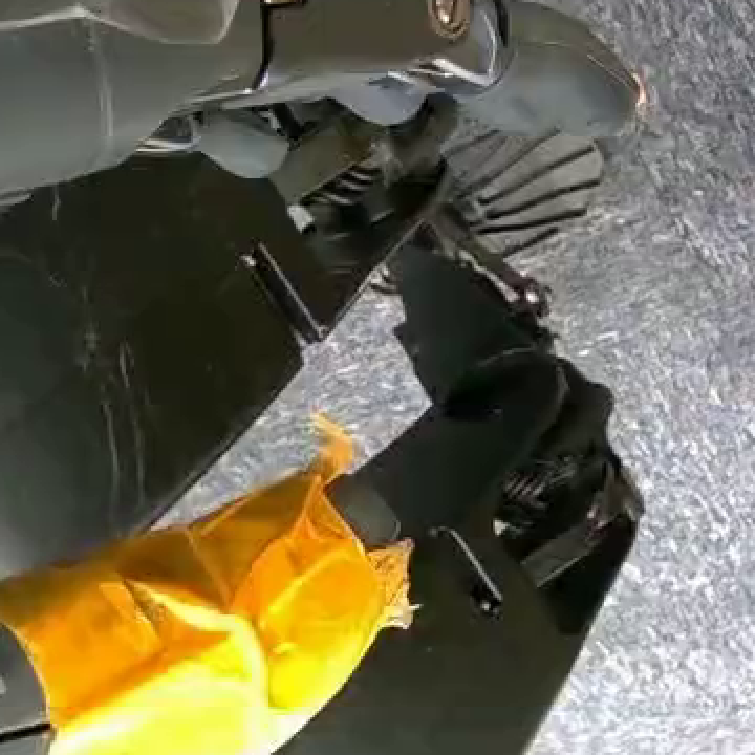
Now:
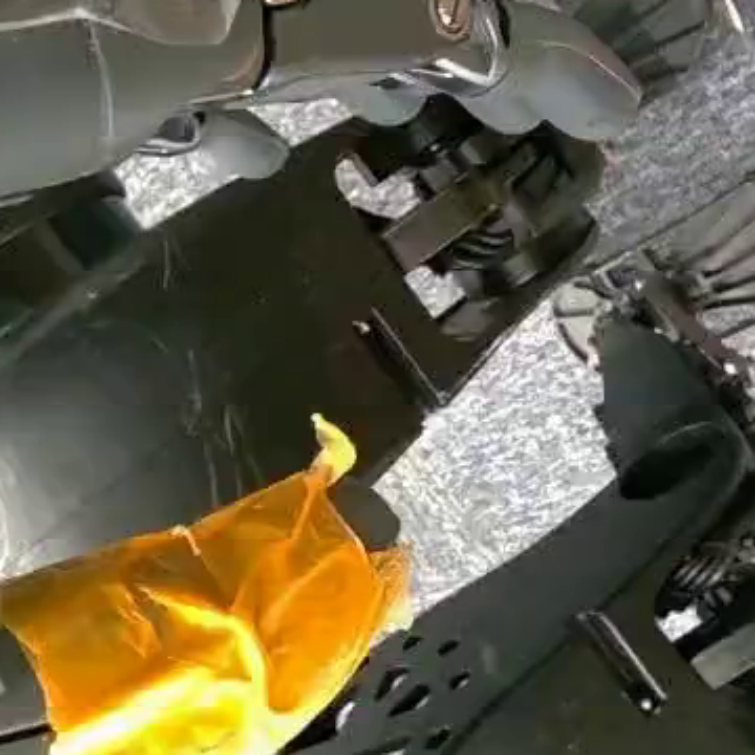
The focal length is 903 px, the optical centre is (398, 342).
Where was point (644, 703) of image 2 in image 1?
[484, 605]
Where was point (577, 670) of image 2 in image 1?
[432, 580]
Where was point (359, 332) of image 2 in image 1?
[246, 266]
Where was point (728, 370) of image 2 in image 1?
[529, 299]
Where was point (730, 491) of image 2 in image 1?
[552, 416]
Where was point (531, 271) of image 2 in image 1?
[388, 209]
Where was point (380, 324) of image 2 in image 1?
[265, 259]
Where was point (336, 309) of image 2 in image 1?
[226, 245]
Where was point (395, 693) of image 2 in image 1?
hidden
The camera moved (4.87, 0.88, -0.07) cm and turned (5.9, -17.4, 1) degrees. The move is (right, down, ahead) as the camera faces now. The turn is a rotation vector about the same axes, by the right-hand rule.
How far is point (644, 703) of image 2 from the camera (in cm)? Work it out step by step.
Match in image 1: (484, 605)
Lens distortion: small
Corrected for the turn = (484, 605) rotated by (-5.9, 17.4, -1) degrees = (794, 733)
Disparity in x = 794 - 644 = 150 px
Pixels from centre = 794 - 398 = 396 px
Depth = (focal length * move right - pixels from centre * move ahead) / disparity = (903 * 4.87 - 396 * (-0.07)) / 150 = (4397.61 - (-27.72)) / 150 = 4425.33 / 150 = 29.5 cm
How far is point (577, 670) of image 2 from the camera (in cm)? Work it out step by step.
Match in image 1: (432, 580)
Lens distortion: small
Corrected for the turn = (432, 580) rotated by (-5.9, 17.4, -1) degrees = (731, 699)
Disparity in x = 731 - 577 = 154 px
Pixels from centre = 731 - 398 = 333 px
Depth = (focal length * move right - pixels from centre * move ahead) / disparity = (903 * 4.87 - 333 * (-0.07)) / 154 = (4397.61 - (-23.31)) / 154 = 4420.92 / 154 = 28.7 cm
